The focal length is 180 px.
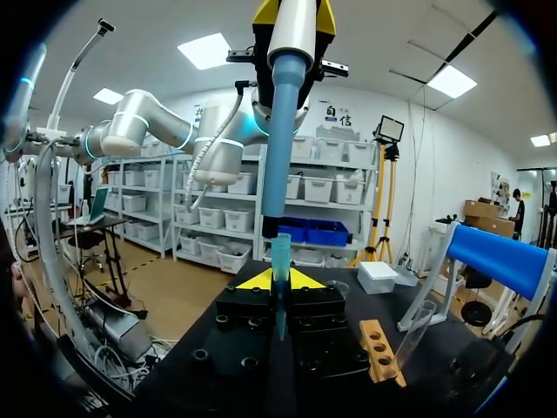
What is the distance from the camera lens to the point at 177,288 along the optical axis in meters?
1.489

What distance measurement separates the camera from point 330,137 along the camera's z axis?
2235mm

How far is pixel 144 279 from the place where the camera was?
145.9 cm

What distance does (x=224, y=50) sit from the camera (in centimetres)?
147.6

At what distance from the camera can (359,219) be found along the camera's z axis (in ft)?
7.412

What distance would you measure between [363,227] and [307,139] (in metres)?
1.273

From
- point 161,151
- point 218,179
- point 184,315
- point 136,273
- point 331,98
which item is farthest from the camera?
point 331,98

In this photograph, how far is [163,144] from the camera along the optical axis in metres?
2.025

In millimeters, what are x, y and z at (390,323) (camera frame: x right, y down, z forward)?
(272, 302, 328)

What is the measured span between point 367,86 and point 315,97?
2.643 feet

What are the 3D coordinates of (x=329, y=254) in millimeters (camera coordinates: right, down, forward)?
(575, 624, 2134)

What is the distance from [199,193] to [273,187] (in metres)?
2.174

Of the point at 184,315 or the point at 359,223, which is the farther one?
the point at 359,223

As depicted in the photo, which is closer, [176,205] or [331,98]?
[176,205]

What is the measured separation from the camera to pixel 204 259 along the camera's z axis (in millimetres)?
2012

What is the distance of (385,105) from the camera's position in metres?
2.111

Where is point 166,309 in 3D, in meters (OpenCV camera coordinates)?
(-0.980, 0.899, 1.135)

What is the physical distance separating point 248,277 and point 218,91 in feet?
9.564

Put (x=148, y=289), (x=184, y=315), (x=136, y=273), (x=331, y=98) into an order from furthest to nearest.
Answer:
1. (x=331, y=98)
2. (x=136, y=273)
3. (x=148, y=289)
4. (x=184, y=315)

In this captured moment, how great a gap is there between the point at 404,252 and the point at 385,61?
2544 mm

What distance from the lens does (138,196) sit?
7.670ft

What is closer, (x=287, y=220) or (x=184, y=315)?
(x=184, y=315)

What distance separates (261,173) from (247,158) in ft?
0.745
